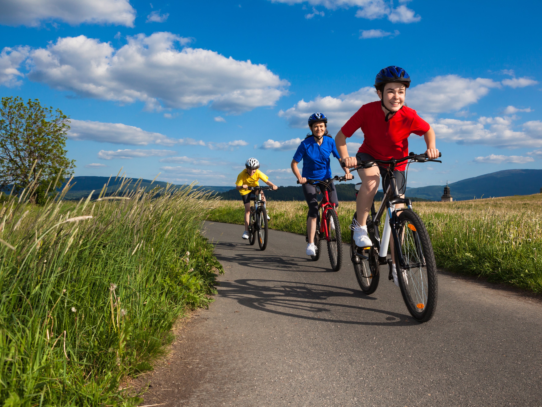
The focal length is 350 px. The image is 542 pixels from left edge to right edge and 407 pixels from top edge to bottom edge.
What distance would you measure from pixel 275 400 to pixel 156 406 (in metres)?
0.75

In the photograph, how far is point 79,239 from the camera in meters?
2.94

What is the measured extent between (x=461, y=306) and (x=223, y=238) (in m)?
7.86

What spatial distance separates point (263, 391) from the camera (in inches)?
95.2

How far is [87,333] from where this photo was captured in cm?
251

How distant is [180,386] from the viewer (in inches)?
97.9

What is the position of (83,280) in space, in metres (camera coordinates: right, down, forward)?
(-1.45, 0.60, 2.76)

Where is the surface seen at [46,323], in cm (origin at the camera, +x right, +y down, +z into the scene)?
(-137, 74, 218)

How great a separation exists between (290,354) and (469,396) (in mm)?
1353

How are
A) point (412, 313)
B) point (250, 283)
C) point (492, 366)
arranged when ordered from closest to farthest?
point (492, 366) → point (412, 313) → point (250, 283)

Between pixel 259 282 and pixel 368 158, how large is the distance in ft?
8.37

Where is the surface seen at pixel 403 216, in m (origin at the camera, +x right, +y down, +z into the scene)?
(1.47, 0.14, 3.81)

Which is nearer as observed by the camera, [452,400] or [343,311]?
[452,400]

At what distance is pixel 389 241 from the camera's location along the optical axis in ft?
13.3

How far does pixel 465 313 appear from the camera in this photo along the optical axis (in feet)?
12.6

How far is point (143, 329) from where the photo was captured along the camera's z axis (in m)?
2.87

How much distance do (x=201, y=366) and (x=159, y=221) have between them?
2.91m

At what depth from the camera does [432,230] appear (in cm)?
770

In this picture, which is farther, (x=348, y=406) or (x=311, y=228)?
(x=311, y=228)

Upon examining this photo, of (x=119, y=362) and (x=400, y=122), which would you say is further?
(x=400, y=122)

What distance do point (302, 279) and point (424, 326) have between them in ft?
7.60

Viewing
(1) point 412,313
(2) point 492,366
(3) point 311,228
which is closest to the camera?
(2) point 492,366

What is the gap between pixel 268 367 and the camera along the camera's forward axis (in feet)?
9.08
